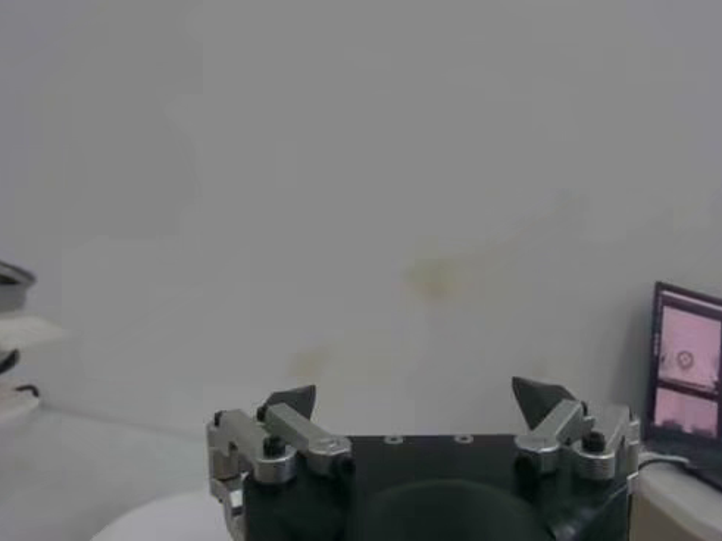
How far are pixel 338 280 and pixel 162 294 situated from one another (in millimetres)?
261

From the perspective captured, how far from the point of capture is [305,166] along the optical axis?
746mm

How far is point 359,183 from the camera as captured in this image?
2.464 feet

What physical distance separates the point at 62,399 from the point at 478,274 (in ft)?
2.117

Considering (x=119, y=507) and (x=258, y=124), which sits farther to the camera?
(x=258, y=124)

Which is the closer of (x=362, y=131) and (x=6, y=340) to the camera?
(x=6, y=340)

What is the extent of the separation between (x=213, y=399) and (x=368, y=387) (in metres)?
0.232

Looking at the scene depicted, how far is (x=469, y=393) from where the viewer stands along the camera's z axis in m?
0.766

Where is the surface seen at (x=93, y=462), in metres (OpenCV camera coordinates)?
(-0.319, 0.230, 0.594)

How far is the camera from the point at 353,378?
0.753 meters

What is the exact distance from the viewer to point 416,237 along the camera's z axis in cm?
75.8

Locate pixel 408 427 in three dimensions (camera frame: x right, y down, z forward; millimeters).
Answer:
(76, 248, 761)

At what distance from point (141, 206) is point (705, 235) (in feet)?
3.029

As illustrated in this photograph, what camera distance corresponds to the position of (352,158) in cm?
75.0

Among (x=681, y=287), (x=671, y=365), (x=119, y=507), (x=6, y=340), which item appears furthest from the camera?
(x=681, y=287)

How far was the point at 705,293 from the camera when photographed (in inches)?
31.49

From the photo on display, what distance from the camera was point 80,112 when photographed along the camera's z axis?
2.436ft

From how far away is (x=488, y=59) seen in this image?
2.503 ft

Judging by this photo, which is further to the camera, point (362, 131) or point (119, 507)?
point (362, 131)

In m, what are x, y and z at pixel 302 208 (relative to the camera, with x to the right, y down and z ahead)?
(-0.088, -0.094, 0.746)

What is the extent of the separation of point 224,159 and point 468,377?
50.6cm

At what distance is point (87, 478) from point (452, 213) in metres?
0.592

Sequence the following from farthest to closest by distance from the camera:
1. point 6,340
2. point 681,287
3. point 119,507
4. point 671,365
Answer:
point 681,287 → point 671,365 → point 119,507 → point 6,340
